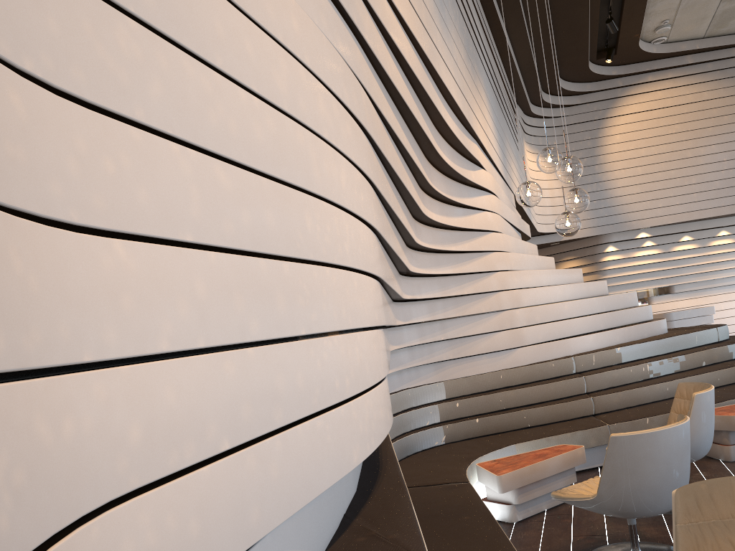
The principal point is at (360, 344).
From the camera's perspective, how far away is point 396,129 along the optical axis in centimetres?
304

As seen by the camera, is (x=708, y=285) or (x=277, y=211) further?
(x=708, y=285)

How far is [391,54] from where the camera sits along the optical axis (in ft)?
9.53

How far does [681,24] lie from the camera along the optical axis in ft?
38.0

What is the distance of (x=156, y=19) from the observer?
1061 millimetres

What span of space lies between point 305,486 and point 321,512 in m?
0.26

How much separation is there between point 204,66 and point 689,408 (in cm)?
373

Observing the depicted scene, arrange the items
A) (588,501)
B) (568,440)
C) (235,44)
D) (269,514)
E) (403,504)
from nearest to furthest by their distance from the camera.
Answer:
(269,514) → (235,44) → (403,504) → (588,501) → (568,440)

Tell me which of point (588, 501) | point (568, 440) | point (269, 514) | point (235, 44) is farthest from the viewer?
point (568, 440)

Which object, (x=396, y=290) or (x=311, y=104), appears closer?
(x=311, y=104)

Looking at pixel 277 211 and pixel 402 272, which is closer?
pixel 277 211

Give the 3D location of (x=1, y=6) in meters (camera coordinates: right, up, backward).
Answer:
(-0.42, 0.39, -0.74)

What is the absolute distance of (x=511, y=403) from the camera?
5.65 m

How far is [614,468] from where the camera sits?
3.13 meters

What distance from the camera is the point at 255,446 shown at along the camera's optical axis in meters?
1.18

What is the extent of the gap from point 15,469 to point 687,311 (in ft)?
46.9

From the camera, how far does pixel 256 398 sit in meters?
1.21

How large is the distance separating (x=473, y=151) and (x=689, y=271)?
10850 millimetres

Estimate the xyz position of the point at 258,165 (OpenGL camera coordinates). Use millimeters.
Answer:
(-217, 379, -1343)

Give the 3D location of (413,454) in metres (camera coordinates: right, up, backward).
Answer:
(0.44, -0.91, -5.21)

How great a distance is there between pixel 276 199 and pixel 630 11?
11.2 metres

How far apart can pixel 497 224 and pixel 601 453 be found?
7.31 feet

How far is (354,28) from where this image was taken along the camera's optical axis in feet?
7.54
